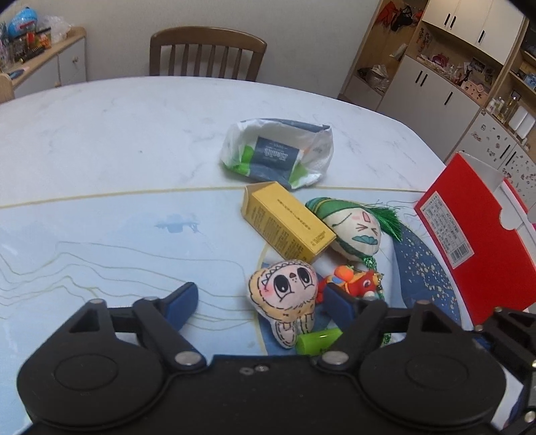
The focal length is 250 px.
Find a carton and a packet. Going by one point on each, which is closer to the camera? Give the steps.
Carton: pixel (288, 223), depth ≈ 18.6 cm
Packet: pixel (276, 152), depth ≈ 23.5 cm
Depths: 18.6 < 23.5
Closer: carton
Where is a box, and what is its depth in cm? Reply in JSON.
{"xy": [469, 248], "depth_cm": 22.4}
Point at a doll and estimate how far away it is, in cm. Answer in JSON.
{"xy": [286, 298], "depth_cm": 14.8}
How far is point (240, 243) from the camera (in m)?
0.203
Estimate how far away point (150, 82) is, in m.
0.350
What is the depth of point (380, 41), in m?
2.051
